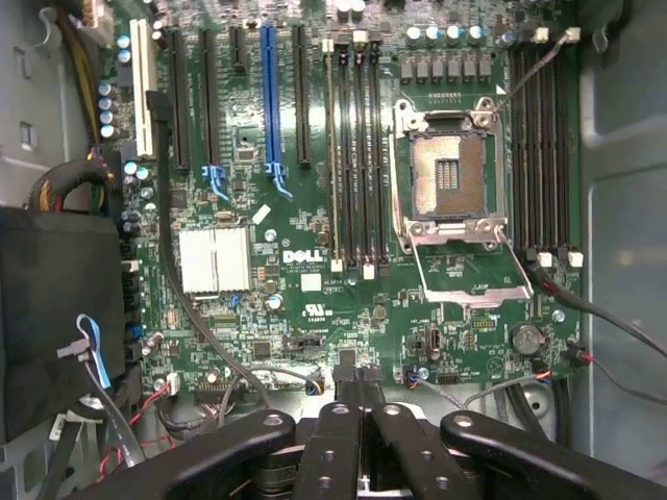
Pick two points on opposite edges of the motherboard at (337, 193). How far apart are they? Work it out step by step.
Physical size ≈ 31.0 cm
Edges: (124, 198), (577, 189)
Size in the image = √((577 − 124)² + (198 − 189)²) = 453 px
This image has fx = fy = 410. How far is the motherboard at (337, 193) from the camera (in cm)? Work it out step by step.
Distance = focal length × physical size / size in the image = 410 × 31.0 / 453 = 28.1 cm
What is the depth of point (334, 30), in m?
0.272
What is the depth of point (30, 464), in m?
0.208
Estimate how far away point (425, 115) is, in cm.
27.1
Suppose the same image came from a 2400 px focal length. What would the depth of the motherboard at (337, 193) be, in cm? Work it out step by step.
Distance = focal length × physical size / size in the image = 2400 × 31.0 / 453 = 164.2 cm
